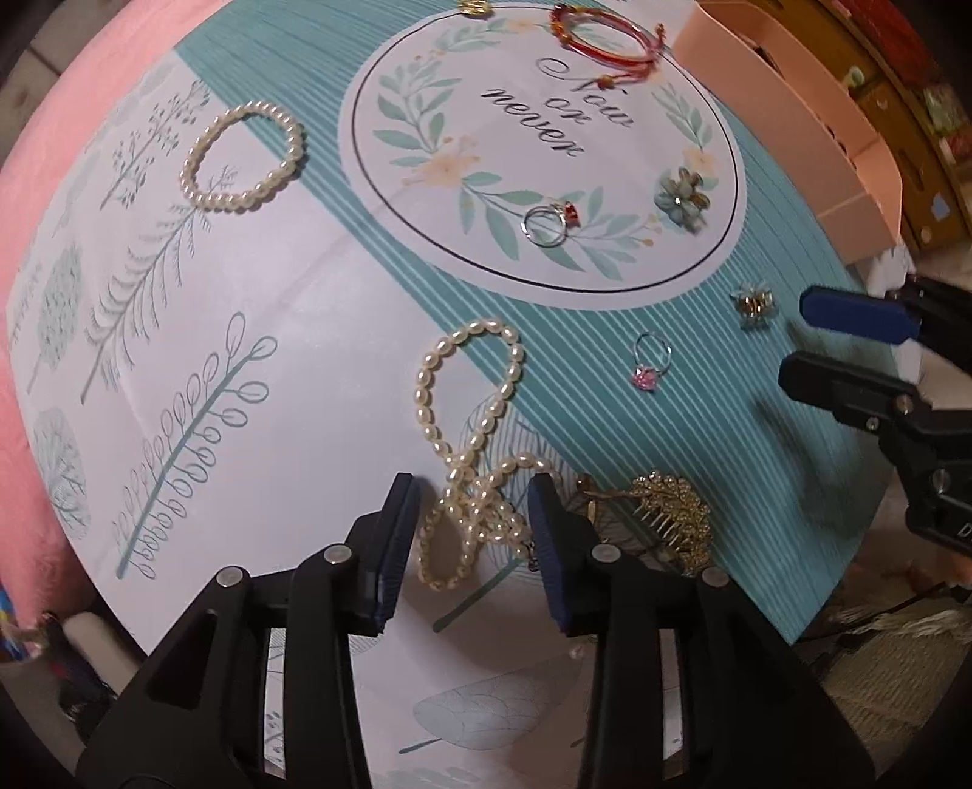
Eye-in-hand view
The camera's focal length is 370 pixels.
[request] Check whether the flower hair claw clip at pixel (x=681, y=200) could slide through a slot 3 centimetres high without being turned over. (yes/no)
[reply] Yes.
